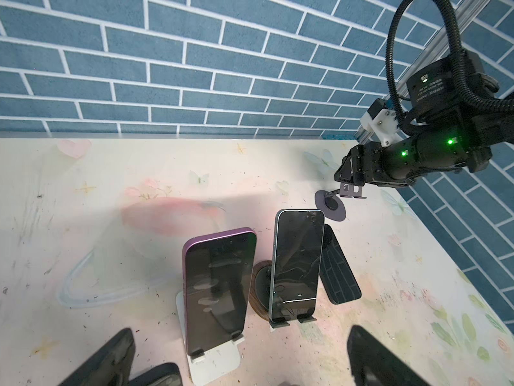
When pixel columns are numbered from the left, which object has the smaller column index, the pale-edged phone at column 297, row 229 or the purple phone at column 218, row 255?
the purple phone
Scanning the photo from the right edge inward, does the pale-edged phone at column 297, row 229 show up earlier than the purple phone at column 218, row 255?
yes
